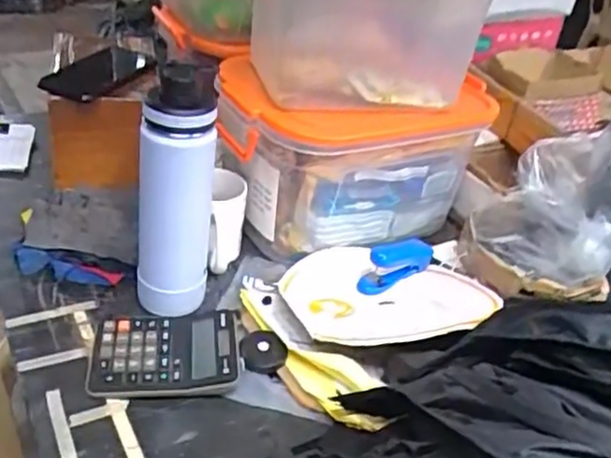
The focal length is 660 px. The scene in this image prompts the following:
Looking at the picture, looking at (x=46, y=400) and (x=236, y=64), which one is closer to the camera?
(x=46, y=400)

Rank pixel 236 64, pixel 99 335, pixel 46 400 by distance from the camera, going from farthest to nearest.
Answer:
pixel 236 64, pixel 99 335, pixel 46 400

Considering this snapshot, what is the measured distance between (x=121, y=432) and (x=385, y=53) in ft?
1.863

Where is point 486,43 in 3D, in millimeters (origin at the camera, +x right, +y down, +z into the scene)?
(284, -292, 1057)

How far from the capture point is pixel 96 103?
2.674 ft

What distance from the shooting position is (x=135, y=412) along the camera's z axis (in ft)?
2.045

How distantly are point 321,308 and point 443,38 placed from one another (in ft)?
1.196

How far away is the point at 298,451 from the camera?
602mm

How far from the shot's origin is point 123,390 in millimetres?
620

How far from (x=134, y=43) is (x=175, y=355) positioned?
0.551m

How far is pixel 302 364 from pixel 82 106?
16.84 inches

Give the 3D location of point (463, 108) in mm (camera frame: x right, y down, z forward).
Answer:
(193, -147, 821)

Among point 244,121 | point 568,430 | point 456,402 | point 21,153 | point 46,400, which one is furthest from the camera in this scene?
point 21,153

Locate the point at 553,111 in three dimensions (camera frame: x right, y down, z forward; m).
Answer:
(0.356, -0.169, 0.970)

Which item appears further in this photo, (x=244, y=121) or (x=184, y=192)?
(x=244, y=121)

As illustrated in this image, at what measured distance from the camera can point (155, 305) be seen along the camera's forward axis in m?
0.714

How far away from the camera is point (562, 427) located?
0.438m

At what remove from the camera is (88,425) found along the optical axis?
59.7 centimetres

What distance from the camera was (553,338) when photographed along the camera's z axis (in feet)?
1.774

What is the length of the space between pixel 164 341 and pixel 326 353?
16.5 centimetres

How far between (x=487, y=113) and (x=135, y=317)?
0.482 metres

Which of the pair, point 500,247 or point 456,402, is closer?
point 456,402

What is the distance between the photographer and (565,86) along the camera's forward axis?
3.187 ft
